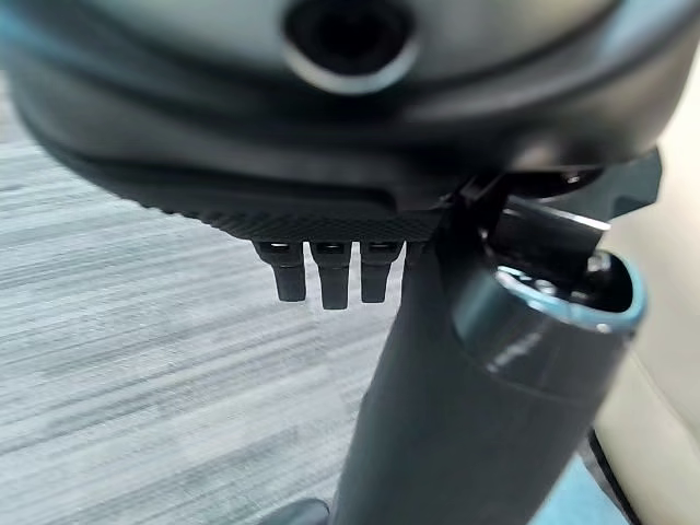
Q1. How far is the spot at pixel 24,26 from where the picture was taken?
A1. about 4.2 centimetres

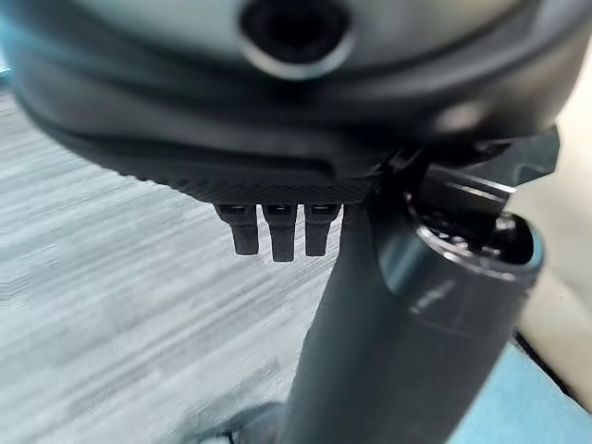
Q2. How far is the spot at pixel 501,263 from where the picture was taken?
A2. about 6.2 centimetres

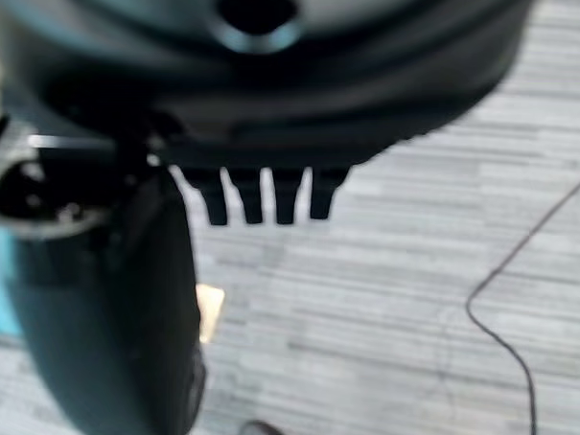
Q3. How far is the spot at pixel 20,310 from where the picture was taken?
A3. about 7.0 centimetres

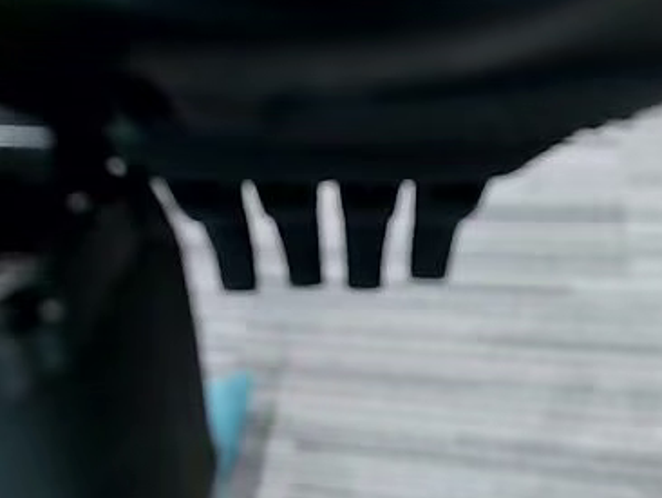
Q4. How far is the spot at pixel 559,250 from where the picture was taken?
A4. about 68.4 centimetres

